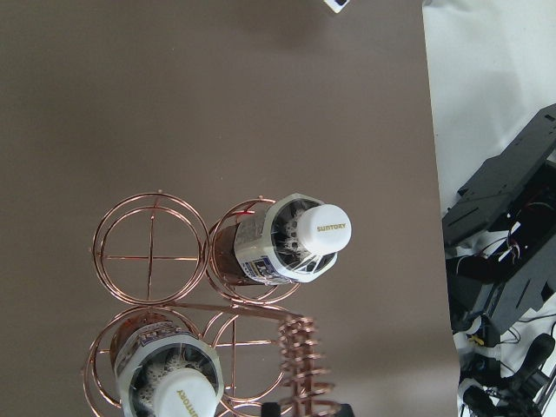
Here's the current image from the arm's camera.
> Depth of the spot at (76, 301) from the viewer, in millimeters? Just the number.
464
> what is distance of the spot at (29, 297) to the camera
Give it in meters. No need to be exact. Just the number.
0.45
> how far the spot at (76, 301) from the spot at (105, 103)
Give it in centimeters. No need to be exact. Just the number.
24
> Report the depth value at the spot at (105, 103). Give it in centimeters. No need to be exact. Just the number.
50
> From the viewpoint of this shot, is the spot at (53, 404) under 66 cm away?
yep
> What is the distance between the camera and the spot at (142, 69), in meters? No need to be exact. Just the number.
0.52
